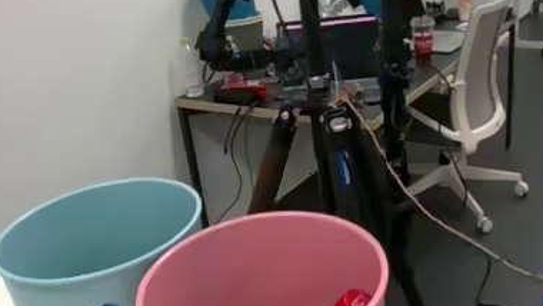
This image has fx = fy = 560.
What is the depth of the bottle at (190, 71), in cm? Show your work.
True size ≈ 21.6 cm
Opposite edges: (185, 37), (195, 96)
Size in pixels = √((195 − 185)² + (96 − 37)²) = 60 px
Depth = focal length × true size ÷ size in pixels = 560 × 21.6 ÷ 60 = 201.6 cm
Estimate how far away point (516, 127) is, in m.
3.352
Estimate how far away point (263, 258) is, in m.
0.453
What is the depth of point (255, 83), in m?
1.957
